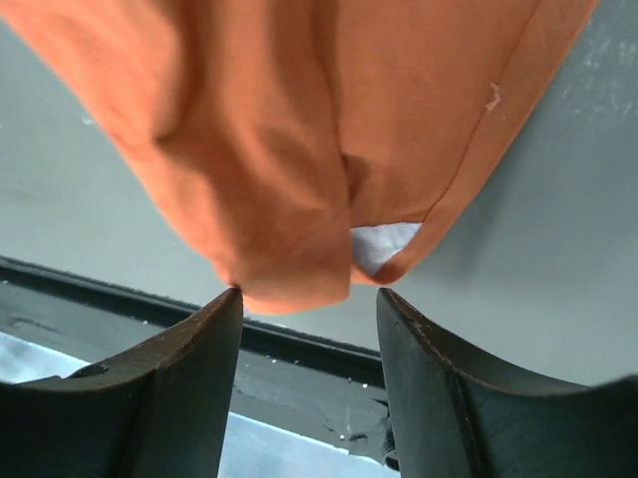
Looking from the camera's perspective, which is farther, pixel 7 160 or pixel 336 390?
pixel 336 390

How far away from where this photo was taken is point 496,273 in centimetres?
14.0

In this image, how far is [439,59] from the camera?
0.095 m

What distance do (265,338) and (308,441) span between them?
0.146 metres

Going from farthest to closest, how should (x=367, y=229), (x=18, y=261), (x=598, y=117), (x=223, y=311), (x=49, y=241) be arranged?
(x=18, y=261) > (x=49, y=241) > (x=367, y=229) > (x=223, y=311) > (x=598, y=117)

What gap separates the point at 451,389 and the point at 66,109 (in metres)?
0.172

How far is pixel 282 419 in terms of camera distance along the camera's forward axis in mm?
328

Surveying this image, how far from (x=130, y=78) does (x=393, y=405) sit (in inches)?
5.16

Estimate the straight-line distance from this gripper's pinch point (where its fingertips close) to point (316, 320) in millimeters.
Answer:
58

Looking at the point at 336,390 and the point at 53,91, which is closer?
the point at 53,91

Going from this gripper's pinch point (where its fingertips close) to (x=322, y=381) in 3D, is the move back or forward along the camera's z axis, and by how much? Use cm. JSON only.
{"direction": "forward", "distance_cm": 10.0}

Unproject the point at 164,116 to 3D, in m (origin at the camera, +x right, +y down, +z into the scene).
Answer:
(-0.048, -0.040, 0.122)

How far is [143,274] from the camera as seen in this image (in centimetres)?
23.4

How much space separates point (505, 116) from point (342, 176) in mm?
50

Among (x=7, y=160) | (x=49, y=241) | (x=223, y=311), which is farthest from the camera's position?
(x=49, y=241)

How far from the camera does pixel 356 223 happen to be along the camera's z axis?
0.139 meters

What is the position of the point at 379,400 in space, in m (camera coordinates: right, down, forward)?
(0.037, 0.098, 0.241)

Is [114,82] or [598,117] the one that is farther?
[114,82]

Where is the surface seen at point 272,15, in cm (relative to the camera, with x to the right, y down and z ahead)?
(-1.2, -5.7, 9.7)

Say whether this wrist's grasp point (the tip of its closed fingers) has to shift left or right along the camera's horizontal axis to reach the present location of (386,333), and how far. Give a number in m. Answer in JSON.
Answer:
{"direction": "right", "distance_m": 0.026}

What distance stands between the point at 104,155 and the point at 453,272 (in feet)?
0.504

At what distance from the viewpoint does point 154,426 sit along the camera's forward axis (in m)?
0.066

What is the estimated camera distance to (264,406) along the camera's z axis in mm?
321

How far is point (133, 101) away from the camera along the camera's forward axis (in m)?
0.126

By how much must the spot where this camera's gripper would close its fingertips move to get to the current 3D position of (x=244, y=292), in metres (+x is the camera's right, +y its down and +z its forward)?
(-0.025, -0.001, 0.001)

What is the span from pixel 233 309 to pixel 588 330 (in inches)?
5.13

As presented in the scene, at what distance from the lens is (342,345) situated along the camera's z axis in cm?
23.1
